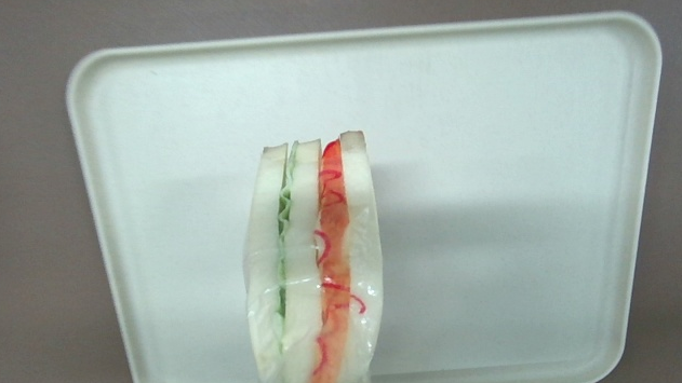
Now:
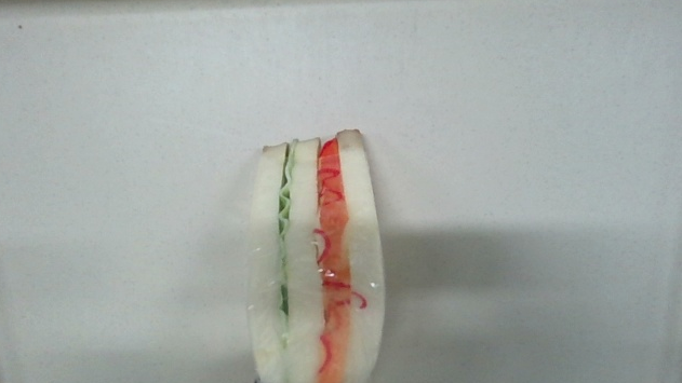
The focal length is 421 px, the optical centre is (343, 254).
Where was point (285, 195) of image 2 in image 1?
moved
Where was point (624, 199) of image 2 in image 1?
[573, 177]
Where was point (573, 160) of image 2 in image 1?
[538, 151]
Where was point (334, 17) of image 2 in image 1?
[373, 58]
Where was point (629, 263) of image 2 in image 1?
[578, 222]
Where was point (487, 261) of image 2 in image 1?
[481, 224]
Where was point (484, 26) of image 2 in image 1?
[476, 61]
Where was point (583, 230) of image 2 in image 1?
[546, 200]
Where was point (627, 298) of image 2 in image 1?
[577, 246]
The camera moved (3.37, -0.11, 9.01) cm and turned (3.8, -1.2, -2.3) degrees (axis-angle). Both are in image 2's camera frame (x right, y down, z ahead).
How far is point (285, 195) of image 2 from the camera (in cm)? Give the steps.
In image 1: it moved, so can't triangulate
Depth by eye: about 16.6 cm
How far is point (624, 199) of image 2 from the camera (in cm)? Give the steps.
In image 1: (573, 177)
Lens distortion: small
Corrected for the turn = (573, 177) rotated by (-3.8, 1.2, 2.3) degrees = (585, 214)
Disparity in x = 585 - 624 = -39 px
Pixels from centre = 585 - 343 = 242 px
Depth = (focal length * move right - pixels from centre * move ahead) / disparity = (421 * 3.37 - 242 * 9.01) / (-39) = (1418.77 - 2180.42) / (-39) = -761.65 / (-39) = 19.5 cm
